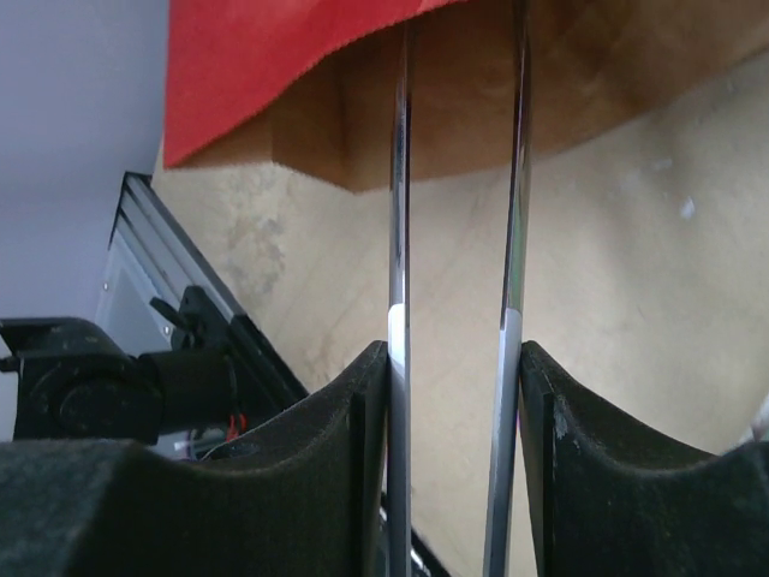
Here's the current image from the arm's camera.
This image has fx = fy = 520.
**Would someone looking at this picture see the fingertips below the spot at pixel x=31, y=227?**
Yes

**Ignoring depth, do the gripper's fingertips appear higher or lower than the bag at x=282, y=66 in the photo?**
Lower

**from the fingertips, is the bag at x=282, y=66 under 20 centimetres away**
Yes

